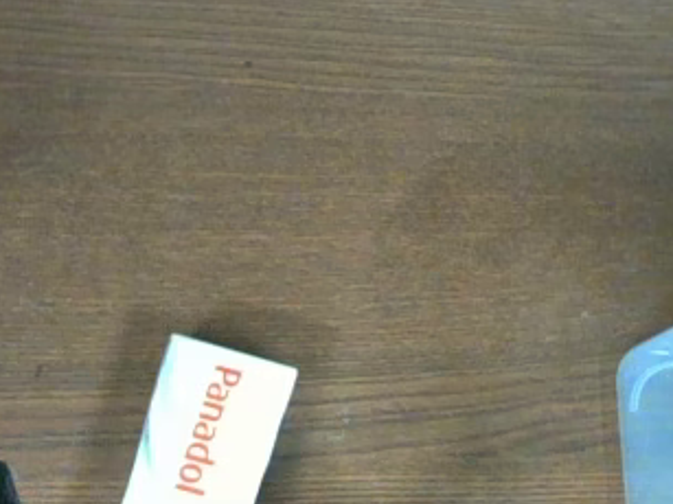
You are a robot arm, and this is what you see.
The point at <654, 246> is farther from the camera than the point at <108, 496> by 4.6 cm.
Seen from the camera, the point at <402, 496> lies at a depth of 28.8 cm.
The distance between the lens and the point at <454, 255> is 32.2 cm.
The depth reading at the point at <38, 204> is 32.0 cm.
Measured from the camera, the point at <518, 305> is 31.6 cm away.
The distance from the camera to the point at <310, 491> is 28.7 cm.
